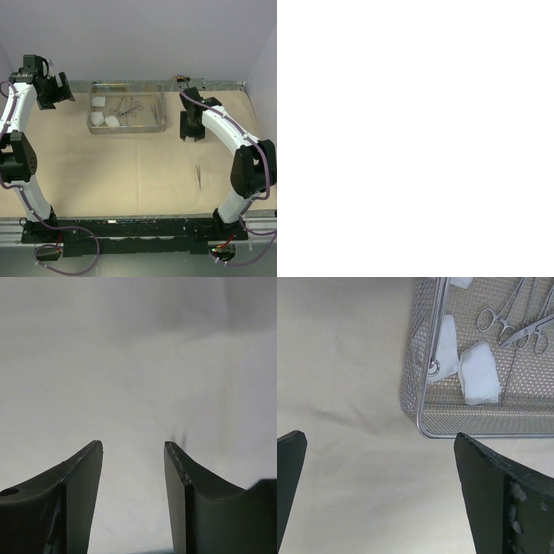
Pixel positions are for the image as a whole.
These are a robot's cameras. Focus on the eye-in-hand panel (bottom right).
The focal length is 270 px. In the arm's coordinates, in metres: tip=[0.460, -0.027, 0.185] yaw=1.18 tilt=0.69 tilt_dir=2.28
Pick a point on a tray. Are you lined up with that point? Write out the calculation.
Tray: at (520, 435)
Where the gripper would land if lowered vertically: (332, 381)
Error right in the image ≈ 0.214 m
Error up in the image ≈ -0.067 m
Image right, in the arm's axes = (cos(yaw), sin(yaw)) = (cos(1.18), sin(1.18)) = (0.381, 0.925)
Image up, in the arm's axes = (-sin(yaw), cos(yaw)) = (-0.925, 0.381)
Move = error right · image right + error up · image up = 0.214 · (0.381, 0.925) + (-0.067) · (-0.925, 0.381) = (0.144, 0.172) m
New position = tip + move = (0.460, -0.027) + (0.144, 0.172) = (0.604, 0.145) m
Length of the move = √(0.144² + 0.172²) = 0.224 m
Lined up (within 0.02 m)? 0.224 ≥ 0.02, so no
